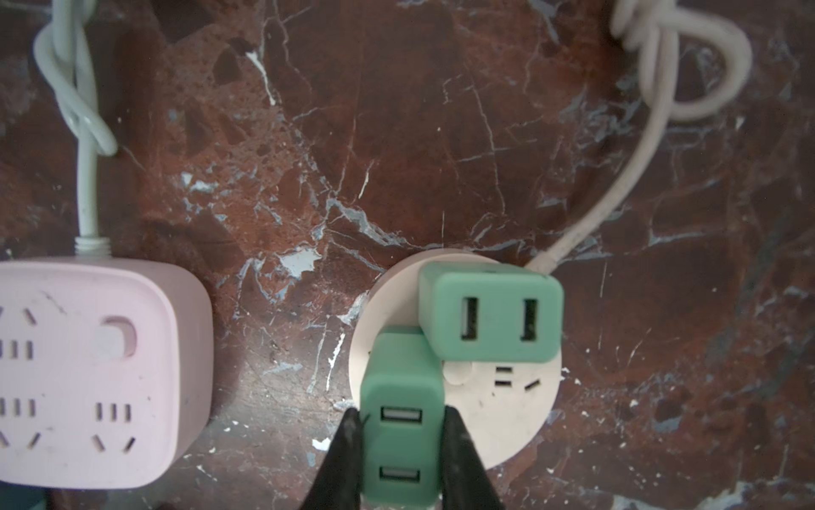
(1) To get the plug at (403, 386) sharp after focusing on the round beige socket, would the focus have to move farther out?
Options: no | yes
Solution: no
(2) From the wrist camera's view, which side of the round beige socket faces toward the gripper: right or left?
Options: left | right
Solution: left
